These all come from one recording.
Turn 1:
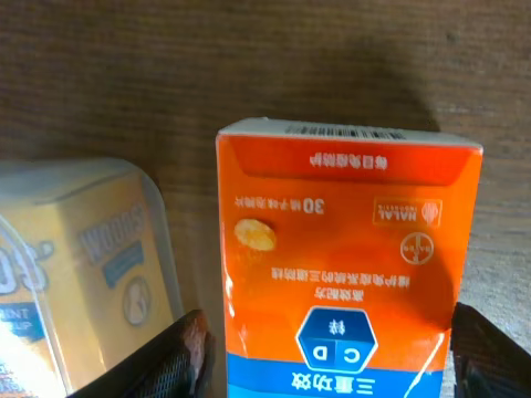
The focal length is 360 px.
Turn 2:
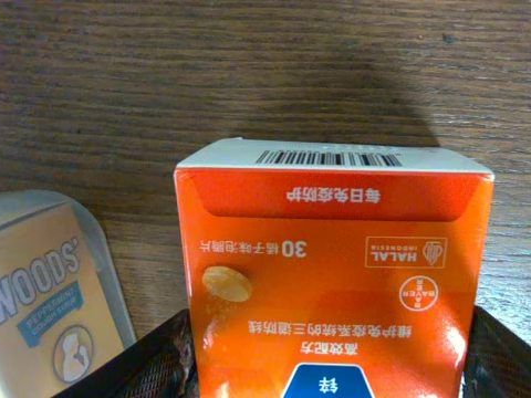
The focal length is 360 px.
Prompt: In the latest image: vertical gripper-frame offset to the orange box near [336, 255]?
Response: up 0.027 metres

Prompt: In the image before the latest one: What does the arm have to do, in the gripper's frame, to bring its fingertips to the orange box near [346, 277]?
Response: right 0.009 metres, up 0.011 metres, forward 0.009 metres

